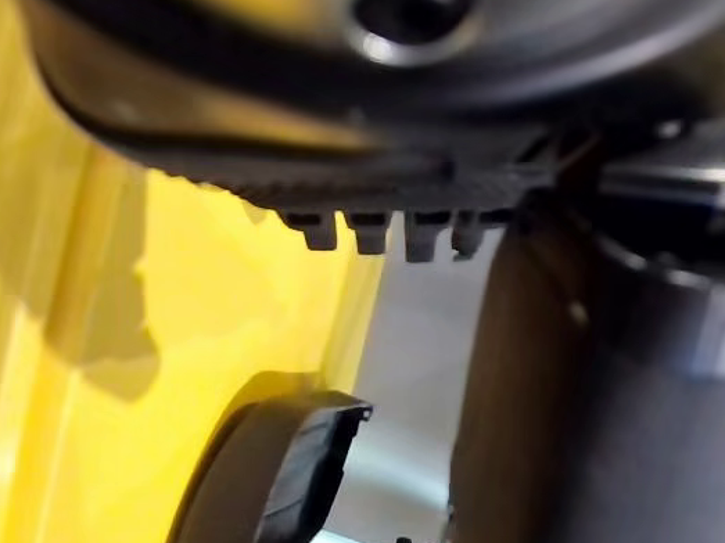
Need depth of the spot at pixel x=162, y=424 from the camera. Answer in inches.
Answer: 7.3
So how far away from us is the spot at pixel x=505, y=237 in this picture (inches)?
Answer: 2.6
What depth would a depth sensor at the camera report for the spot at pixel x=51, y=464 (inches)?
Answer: 5.3
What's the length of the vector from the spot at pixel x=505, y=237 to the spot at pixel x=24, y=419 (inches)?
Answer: 5.5
